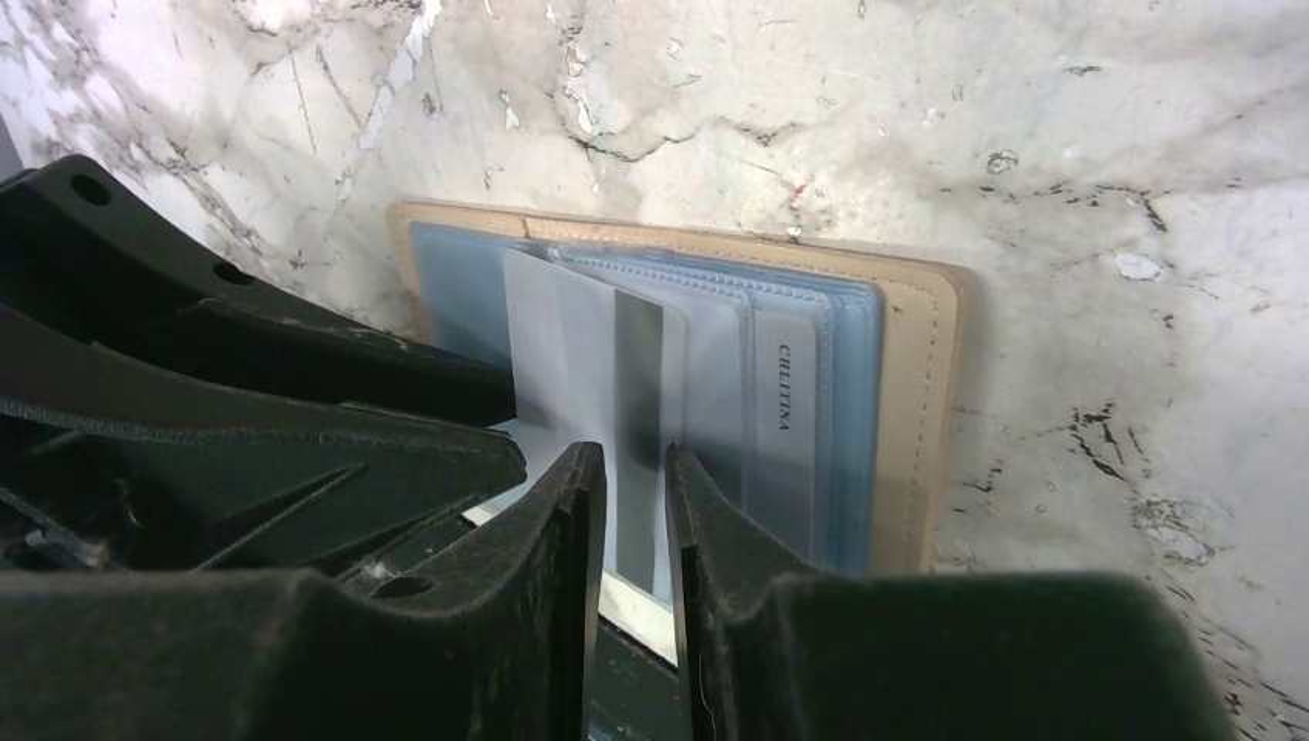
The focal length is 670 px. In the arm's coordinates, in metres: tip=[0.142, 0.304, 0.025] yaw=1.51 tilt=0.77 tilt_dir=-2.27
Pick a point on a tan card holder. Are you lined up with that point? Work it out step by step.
Tan card holder: at (916, 284)
Going straight down, the gripper lands at: (675, 431)
Error right in the image: about 0.050 m
Error up in the image: about 0.046 m
Image right, in the arm's axes = (cos(yaw), sin(yaw)) = (cos(1.51), sin(1.51)) = (0.061, 0.998)
Image up, in the arm's axes = (-sin(yaw), cos(yaw)) = (-0.998, 0.061)
Move = error right * image right + error up * image up = 0.050 * (0.061, 0.998) + 0.046 * (-0.998, 0.061) = (-0.043, 0.053) m
Goal = tip + move = (0.142, 0.304) + (-0.043, 0.053) = (0.099, 0.357) m
Distance to move = sqrt((-0.043)^2 + 0.053^2) = 0.068 m
Lined up (within 0.02 m)? 0.068 >= 0.02, so no
